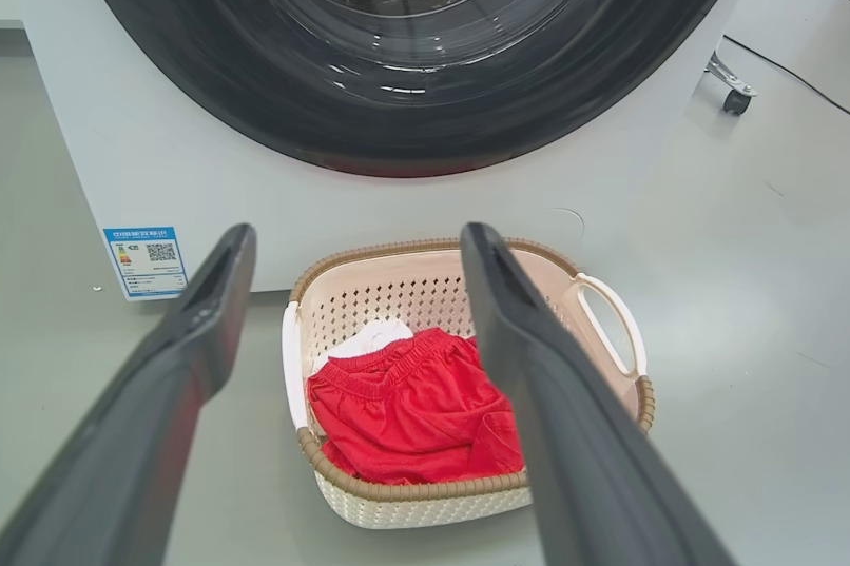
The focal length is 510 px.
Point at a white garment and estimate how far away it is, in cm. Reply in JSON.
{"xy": [387, 329], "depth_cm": 55.7}
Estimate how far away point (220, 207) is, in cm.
52.5
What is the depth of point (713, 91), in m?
1.29
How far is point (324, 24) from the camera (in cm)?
42.3
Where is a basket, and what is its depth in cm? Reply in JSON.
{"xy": [397, 279], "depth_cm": 53.2}
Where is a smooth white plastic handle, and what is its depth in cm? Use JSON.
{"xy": [584, 279], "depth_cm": 49.3}
